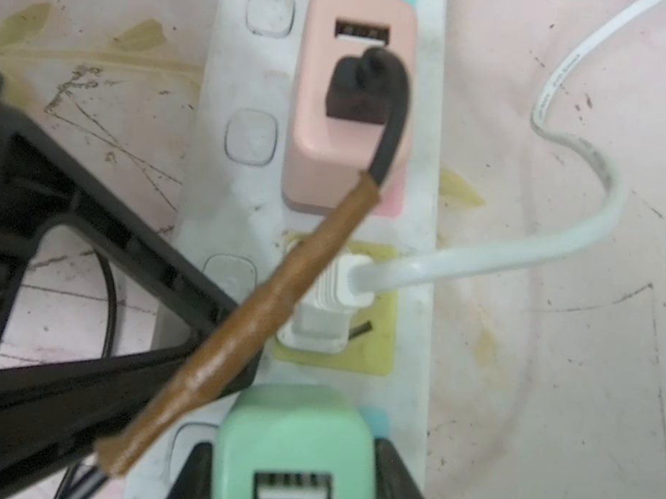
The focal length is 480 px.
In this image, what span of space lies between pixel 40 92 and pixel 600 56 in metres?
0.224

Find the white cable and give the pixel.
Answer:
(554, 86)

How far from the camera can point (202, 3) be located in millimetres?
180

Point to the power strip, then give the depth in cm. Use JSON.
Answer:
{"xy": [244, 75], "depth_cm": 14.9}

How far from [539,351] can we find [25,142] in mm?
169

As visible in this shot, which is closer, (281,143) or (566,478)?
(281,143)

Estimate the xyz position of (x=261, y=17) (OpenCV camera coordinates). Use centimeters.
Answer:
(-2.4, -7.1, 15.1)

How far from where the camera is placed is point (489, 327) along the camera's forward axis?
0.590 feet

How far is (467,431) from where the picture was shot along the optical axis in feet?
0.566

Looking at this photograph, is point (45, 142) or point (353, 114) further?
point (353, 114)

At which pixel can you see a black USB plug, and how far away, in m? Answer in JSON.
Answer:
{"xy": [356, 89], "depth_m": 0.098}

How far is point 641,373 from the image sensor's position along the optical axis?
187mm

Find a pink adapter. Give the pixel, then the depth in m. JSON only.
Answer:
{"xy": [349, 143], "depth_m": 0.109}

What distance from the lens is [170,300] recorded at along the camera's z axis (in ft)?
0.351

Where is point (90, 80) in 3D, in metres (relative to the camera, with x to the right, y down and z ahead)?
(-0.091, -0.059, 0.168)

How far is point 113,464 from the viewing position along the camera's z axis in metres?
0.071

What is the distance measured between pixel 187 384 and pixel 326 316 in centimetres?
6.2

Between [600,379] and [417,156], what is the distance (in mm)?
99

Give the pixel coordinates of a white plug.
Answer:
(323,305)

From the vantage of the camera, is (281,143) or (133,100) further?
(133,100)

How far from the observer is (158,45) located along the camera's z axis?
17.4 cm

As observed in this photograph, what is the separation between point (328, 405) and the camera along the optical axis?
86 mm
